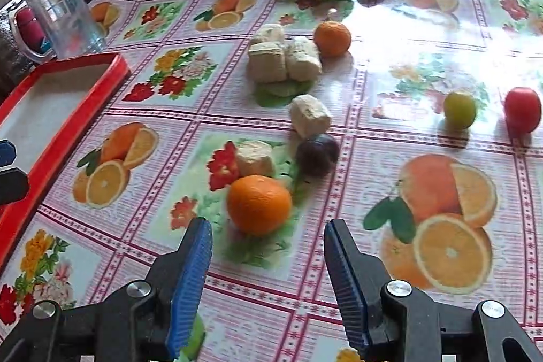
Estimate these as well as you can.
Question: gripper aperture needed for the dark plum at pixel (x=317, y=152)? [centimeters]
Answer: 2.7 centimeters

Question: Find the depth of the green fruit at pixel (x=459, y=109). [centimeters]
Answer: 19.5 centimeters

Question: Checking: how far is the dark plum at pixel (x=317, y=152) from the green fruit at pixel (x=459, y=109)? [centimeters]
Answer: 10.4 centimeters

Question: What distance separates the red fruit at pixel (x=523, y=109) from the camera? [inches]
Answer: 6.8 inches

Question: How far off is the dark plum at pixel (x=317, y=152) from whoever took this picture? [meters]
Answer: 0.193 meters

